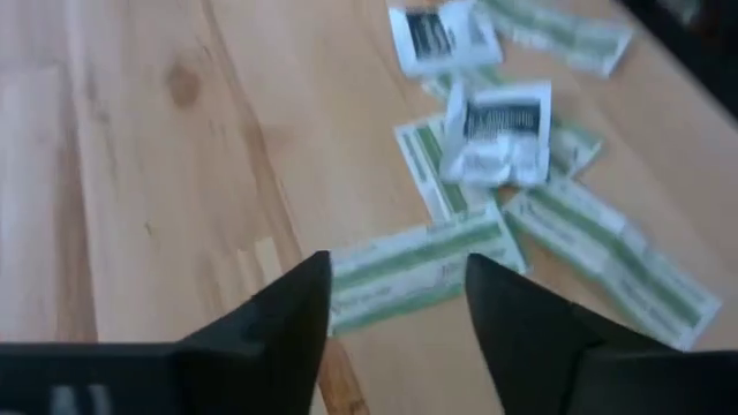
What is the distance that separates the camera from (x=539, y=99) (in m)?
0.195

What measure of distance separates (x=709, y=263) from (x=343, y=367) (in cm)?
16.3

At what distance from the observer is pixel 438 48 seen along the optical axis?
21.4 centimetres

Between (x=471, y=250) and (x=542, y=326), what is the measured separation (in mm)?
100

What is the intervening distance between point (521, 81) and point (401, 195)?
0.095 meters

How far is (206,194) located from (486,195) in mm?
140

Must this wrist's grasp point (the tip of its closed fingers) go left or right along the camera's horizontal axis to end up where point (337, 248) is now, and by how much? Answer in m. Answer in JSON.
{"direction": "left", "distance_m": 0.026}

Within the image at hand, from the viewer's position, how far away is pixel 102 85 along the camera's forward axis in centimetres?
22.7

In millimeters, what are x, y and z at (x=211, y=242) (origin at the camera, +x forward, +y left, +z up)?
(181, 78, -16)

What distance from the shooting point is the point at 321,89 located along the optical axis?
0.212 meters

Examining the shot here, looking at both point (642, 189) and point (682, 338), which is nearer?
point (682, 338)

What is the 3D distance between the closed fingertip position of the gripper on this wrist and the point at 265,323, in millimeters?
53

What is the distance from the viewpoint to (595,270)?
160 millimetres

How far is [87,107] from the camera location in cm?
22.1

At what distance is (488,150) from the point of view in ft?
0.606

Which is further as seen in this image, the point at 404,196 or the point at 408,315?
the point at 404,196

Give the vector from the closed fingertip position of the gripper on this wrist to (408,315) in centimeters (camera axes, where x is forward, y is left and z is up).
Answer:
(5.1, -0.6, -2.6)

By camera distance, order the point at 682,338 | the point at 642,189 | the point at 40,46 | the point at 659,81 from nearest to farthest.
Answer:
the point at 682,338 < the point at 642,189 < the point at 659,81 < the point at 40,46

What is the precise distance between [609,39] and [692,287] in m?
0.139

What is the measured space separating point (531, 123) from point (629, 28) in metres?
0.091

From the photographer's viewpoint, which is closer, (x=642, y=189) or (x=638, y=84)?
(x=642, y=189)

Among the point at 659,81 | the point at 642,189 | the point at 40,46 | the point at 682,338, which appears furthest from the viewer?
the point at 40,46

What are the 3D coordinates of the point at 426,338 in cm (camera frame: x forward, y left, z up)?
(15.6, -2.3, -5.3)

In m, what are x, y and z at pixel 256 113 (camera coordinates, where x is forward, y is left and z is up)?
(0.209, 0.064, 0.055)

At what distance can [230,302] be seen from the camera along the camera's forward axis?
16.9 centimetres

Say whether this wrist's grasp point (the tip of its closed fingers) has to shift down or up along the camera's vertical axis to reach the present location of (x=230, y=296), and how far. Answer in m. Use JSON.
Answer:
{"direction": "down", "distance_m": 0.020}

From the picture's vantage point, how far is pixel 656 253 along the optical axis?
0.531ft
